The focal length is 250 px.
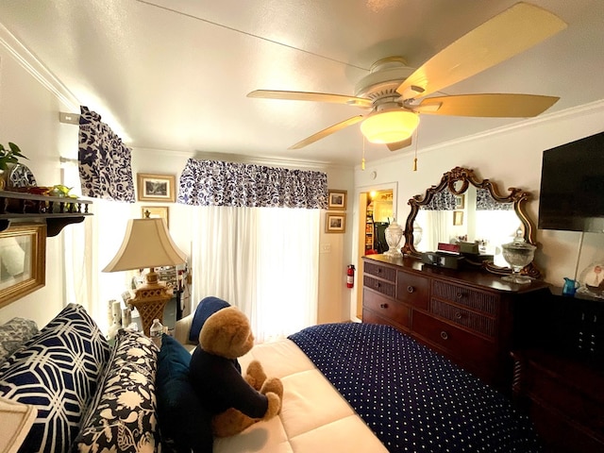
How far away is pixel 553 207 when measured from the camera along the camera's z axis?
162cm

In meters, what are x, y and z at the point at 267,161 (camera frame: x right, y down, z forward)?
(-0.44, -0.82, 3.15)

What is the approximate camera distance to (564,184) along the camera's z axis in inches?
61.1

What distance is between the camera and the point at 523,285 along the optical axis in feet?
5.54

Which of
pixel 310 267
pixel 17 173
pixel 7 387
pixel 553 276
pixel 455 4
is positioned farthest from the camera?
pixel 310 267

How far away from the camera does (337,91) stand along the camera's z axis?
1410 millimetres

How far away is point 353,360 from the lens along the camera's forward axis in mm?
1433

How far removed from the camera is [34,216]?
32.4 inches

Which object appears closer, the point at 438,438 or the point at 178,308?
the point at 438,438

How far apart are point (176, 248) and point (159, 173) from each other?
1525 millimetres

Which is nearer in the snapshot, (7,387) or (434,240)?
(7,387)

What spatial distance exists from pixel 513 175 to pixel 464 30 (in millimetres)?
1484

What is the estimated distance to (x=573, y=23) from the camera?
36.2 inches

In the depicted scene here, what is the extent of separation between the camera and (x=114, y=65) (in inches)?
48.1

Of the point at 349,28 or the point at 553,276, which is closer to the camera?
the point at 349,28

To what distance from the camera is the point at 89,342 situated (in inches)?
39.2

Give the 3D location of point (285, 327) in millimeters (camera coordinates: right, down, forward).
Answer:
(-222, 1364, 3332)

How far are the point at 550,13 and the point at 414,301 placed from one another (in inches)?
80.8

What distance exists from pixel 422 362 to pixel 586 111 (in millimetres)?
1893

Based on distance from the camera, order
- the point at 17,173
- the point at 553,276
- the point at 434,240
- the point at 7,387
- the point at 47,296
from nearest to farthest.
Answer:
1. the point at 7,387
2. the point at 17,173
3. the point at 47,296
4. the point at 553,276
5. the point at 434,240

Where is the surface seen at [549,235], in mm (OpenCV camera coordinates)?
(1790, 65, 1790)

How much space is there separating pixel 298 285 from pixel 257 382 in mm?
2132

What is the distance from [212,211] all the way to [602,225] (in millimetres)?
3095
